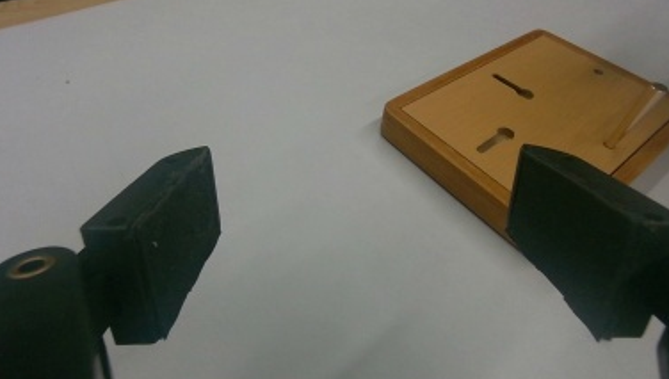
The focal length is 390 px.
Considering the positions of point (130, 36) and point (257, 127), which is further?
point (130, 36)

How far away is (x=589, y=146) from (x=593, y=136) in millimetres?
11

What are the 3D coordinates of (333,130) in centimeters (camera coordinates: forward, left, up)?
(24.2, 0.0, 3.7)

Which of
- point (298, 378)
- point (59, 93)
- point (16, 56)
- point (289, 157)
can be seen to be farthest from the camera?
point (16, 56)

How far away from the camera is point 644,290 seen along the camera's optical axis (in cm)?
7.0

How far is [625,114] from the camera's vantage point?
233 millimetres

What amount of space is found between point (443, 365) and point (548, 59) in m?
0.227

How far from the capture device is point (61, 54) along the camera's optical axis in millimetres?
278

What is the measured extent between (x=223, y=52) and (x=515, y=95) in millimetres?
208

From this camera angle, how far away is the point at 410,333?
6.45 inches

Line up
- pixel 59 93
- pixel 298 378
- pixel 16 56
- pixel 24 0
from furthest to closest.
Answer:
pixel 24 0 → pixel 16 56 → pixel 59 93 → pixel 298 378

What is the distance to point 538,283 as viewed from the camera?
7.14 inches

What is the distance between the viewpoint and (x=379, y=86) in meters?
0.274

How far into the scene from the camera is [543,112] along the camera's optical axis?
231 mm

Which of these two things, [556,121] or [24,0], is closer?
[556,121]

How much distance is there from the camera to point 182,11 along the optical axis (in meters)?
0.326

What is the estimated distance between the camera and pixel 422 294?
0.175 meters

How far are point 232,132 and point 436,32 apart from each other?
0.199 meters

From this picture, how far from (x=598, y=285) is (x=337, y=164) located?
16.1 cm

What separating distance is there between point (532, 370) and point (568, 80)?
7.55 inches

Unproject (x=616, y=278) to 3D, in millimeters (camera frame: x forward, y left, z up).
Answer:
(71, -53, -17)

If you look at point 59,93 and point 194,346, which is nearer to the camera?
point 194,346

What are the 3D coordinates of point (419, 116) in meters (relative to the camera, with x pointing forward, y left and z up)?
(0.224, -0.049, 0.043)
